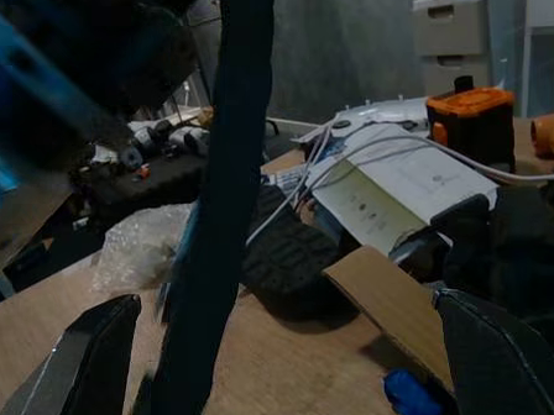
Compute the depth of the surface at (27, 68) in camera coordinates. [inches] Say it as you would aloud.
Six inches

From where this photo was taken, how far away is the surface at (507, 231) (inches)? Say it as you would aloud.
Eleven inches

Next, the distance between the surface at (507, 231) and the surface at (116, 332). [inches] Say it as you would aloud.
Ten inches

Compute the depth of the surface at (15, 158) in camera coordinates. [inches] Say it as you would aloud.
Six inches

Need depth of the surface at (477, 136) from the camera. [inches] Say it as you would aloud.
Nineteen inches

Between the surface at (64, 408) and the surface at (20, 90), what's closest to the camera?
The surface at (64, 408)

What's the depth to the surface at (116, 332) (inches)? Say it as you would aloud.
Three inches

Say how far the surface at (477, 136) is from the surface at (15, 158). [inches] Say it as you would aloud.
Seventeen inches

